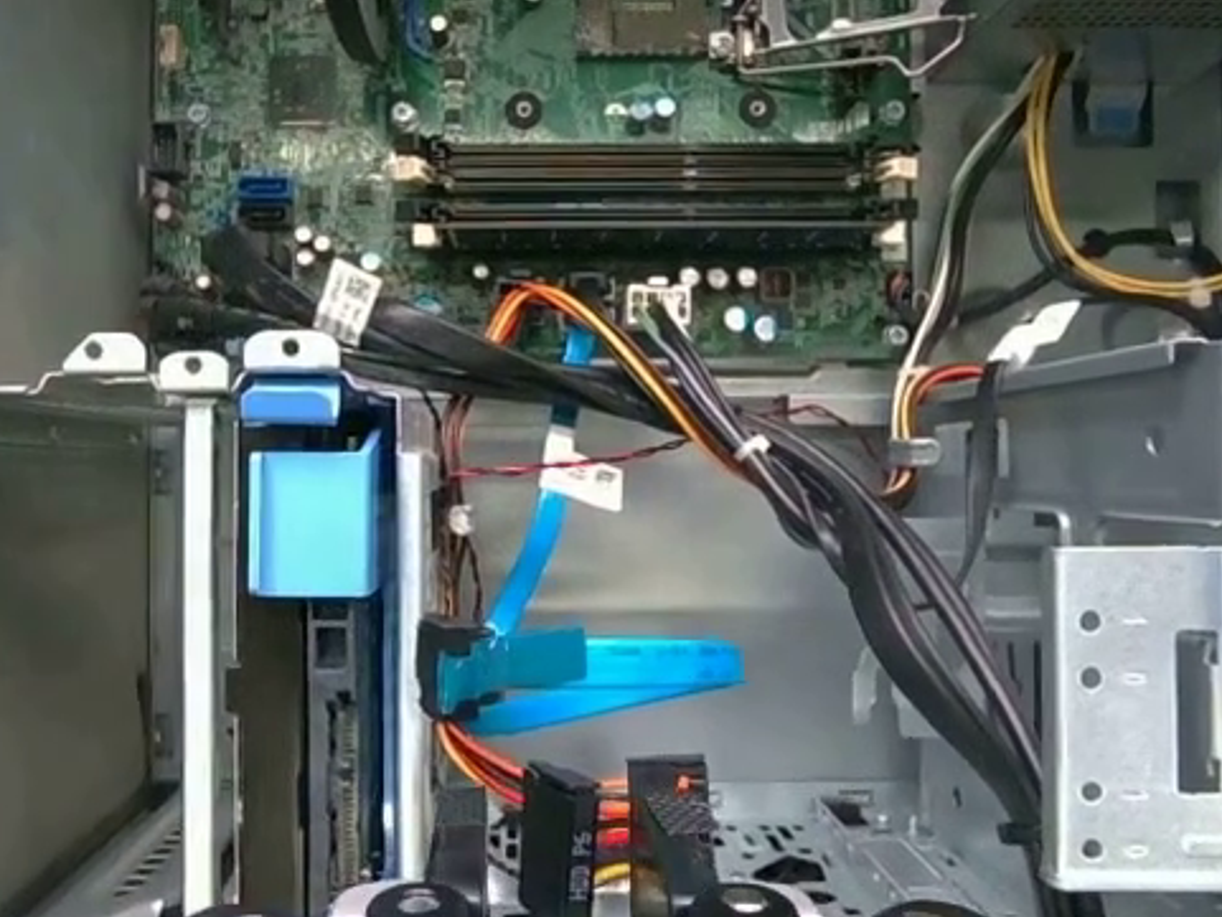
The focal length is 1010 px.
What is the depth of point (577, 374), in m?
0.275
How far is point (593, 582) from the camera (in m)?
0.340
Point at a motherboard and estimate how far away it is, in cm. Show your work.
Location: (440, 41)
Opposite edges: (156, 97), (913, 97)
Apparent size = 913 - 156 = 757 px
Actual size ≈ 24.5 cm
Distance from the camera = focal length × actual size / apparent size = 1010 × 24.5 / 757 = 32.7 cm
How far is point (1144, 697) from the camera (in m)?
0.176
